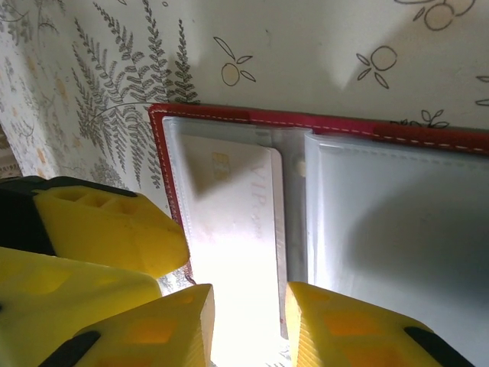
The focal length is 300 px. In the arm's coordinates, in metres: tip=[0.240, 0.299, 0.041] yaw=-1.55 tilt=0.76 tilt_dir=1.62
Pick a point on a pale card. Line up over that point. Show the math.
Pale card: pixel (236, 229)
Where the gripper would land: (295, 258)
Offset right in the image ≈ -0.028 m
Offset up in the image ≈ 0.002 m
Image right, in the arm's axes = (cos(yaw), sin(yaw)) = (cos(-1.55), sin(-1.55)) = (0.021, -1.000)
Image up, in the arm's axes = (-sin(yaw), cos(yaw)) = (1.000, 0.021)
Move = offset right · image right + offset up · image up = -0.028 · (0.021, -1.000) + 0.002 · (1.000, 0.021) = (0.001, 0.028) m
Goal = tip + move = (0.240, 0.299) + (0.001, 0.028) = (0.241, 0.327) m
Distance to move = √(0.001² + 0.028²) = 0.028 m
Lined up before the move (within 0.02 m)? 0.028 ≥ 0.02, so no
